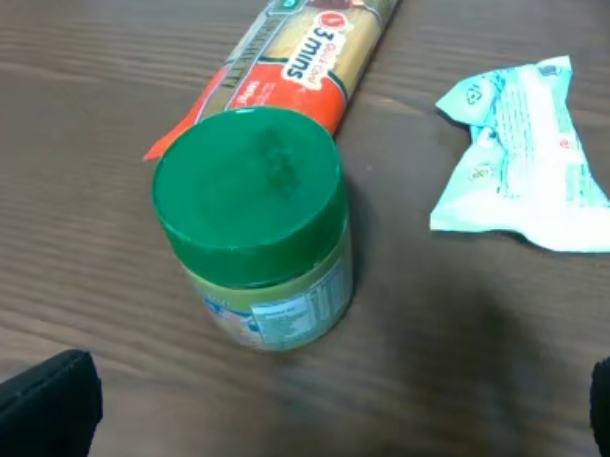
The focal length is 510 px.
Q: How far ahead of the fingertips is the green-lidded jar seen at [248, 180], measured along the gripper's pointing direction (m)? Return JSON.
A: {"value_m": 0.086}
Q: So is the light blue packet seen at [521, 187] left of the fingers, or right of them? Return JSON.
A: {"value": "right"}
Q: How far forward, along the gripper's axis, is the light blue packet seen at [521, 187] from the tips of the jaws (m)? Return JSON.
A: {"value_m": 0.132}
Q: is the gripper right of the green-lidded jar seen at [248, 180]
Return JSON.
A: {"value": true}
